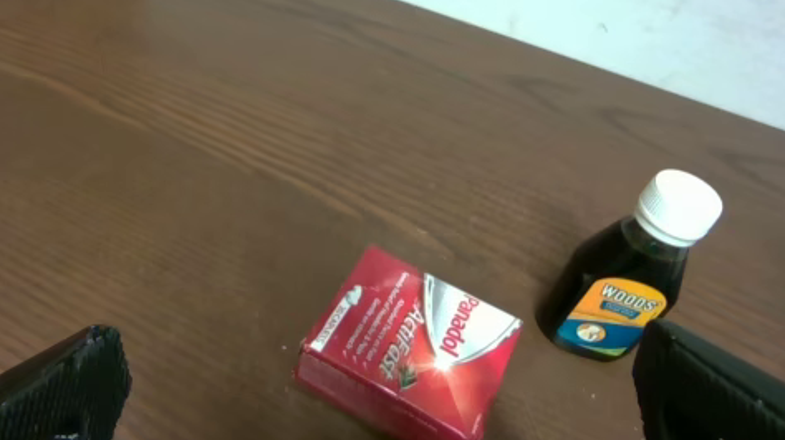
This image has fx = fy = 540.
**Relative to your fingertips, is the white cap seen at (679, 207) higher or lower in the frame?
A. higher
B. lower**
A.

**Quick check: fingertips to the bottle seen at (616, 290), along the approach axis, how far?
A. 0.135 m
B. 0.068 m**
A.

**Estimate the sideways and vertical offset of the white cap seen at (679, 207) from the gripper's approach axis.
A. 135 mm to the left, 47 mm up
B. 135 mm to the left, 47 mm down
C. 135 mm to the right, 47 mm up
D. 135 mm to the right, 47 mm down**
D.

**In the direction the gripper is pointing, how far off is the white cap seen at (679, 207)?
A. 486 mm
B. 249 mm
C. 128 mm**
C.

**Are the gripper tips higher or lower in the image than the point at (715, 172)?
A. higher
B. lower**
B.

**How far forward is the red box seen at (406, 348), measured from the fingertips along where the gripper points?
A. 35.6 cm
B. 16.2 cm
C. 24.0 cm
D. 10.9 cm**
D.

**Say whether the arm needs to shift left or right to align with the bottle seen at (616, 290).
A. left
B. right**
B.

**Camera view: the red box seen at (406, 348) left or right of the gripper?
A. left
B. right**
B.

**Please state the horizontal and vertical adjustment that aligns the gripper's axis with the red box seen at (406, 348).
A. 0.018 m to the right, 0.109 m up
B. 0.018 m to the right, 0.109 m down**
B.

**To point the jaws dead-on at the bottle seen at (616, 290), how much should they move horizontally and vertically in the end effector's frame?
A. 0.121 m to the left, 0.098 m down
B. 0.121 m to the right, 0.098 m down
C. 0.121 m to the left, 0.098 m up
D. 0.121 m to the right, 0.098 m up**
B.

